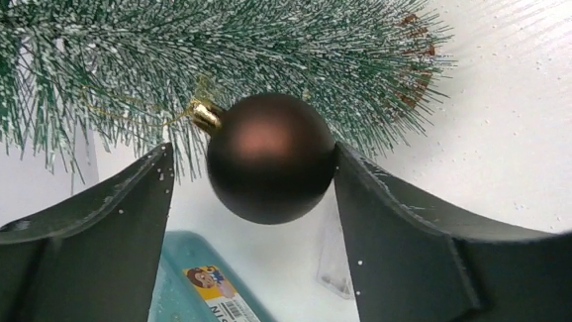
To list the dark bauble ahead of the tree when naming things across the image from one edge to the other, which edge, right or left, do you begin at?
right
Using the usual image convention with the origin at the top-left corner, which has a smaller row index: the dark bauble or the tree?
the tree
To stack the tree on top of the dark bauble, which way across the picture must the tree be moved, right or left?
right
